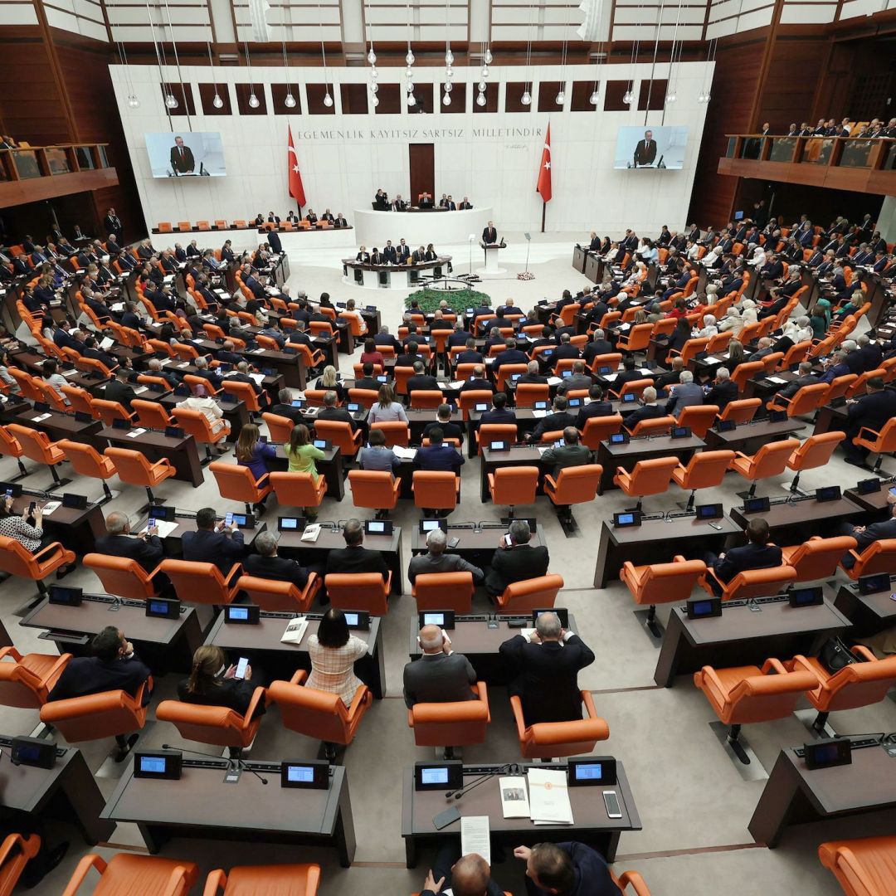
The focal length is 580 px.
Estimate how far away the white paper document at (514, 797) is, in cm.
312.5
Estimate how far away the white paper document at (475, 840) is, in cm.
295.7
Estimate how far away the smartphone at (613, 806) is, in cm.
308.2
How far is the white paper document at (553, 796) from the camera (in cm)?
312.3
